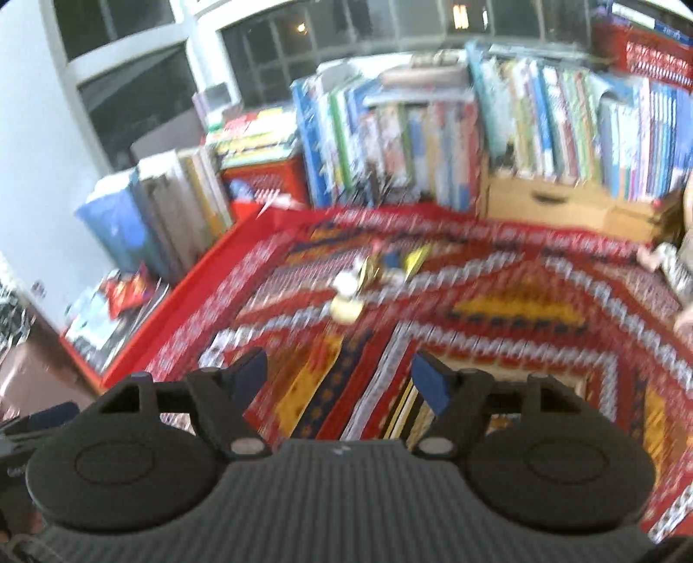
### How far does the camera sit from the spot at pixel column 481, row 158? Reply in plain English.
50.8 cm, roughly.

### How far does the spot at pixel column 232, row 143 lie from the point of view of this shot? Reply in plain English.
It's about 66.8 cm away.

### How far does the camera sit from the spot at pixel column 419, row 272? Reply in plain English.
Approximately 50.8 cm.

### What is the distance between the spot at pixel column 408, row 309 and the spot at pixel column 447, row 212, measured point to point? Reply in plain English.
approx 25.5 cm

